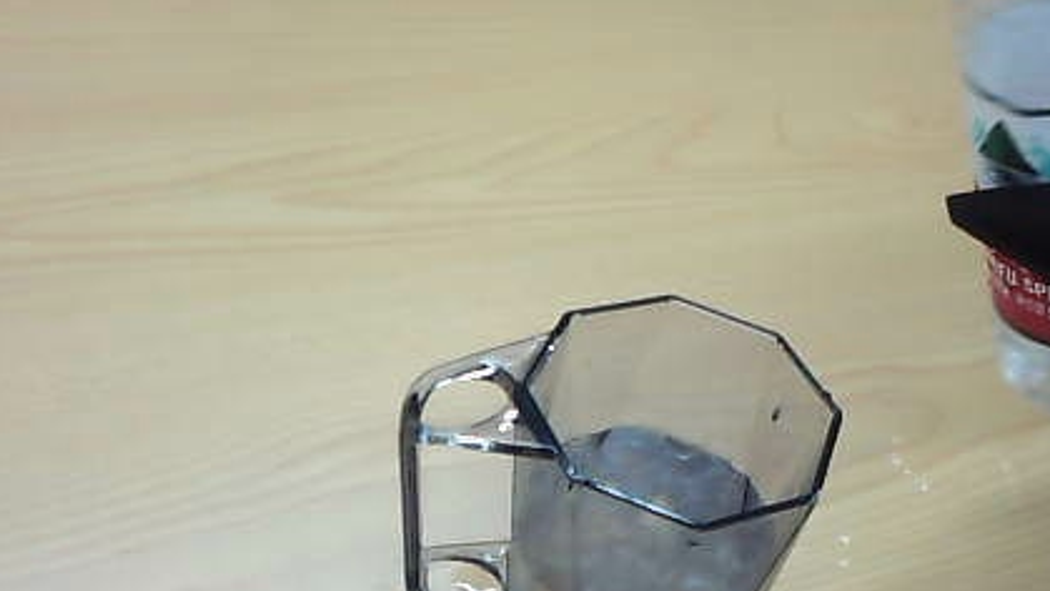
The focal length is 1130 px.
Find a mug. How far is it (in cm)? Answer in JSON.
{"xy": [667, 429], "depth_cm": 32.8}
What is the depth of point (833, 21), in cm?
72.3
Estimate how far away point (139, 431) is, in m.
0.373
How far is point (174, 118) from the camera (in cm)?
50.3
